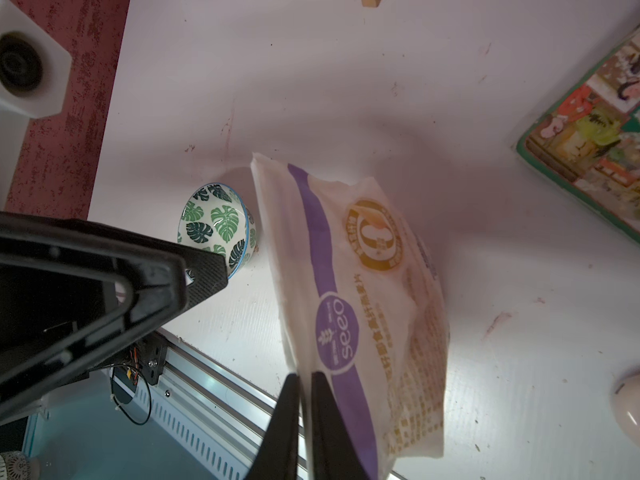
[request] Depth of the point at column 445, row 255 from the viewer, in centimetres? Leave out the unit.
[reply] 26.4
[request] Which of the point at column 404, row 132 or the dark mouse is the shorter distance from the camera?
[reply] can't see any dark mouse
